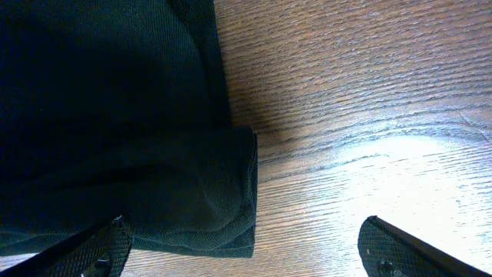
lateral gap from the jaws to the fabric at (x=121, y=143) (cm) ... 6.6 left
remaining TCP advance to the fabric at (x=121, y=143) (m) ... 0.048
